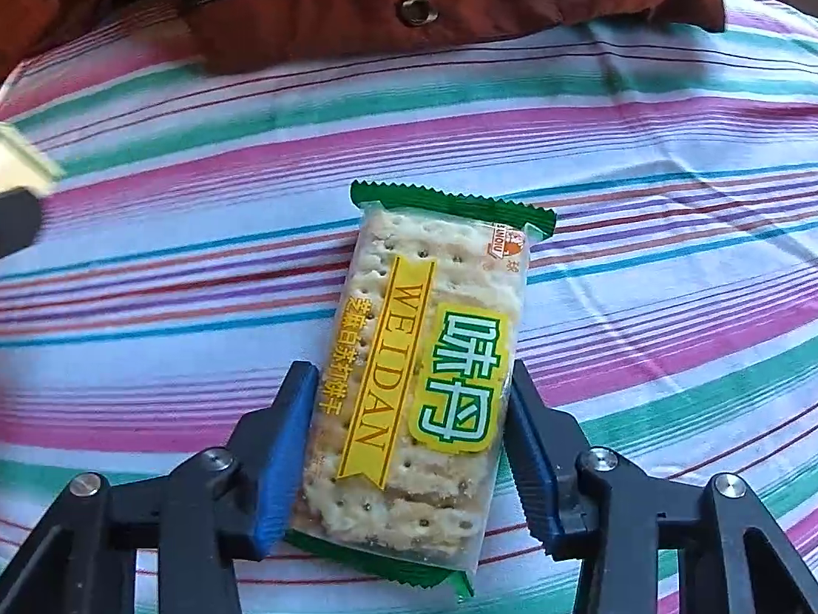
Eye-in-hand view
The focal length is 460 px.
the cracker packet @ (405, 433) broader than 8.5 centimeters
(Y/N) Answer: N.
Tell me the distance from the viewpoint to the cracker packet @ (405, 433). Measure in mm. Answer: 99 millimeters.
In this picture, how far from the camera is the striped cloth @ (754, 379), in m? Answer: 0.126 meters.
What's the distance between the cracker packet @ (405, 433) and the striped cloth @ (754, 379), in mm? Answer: 132 millimeters.
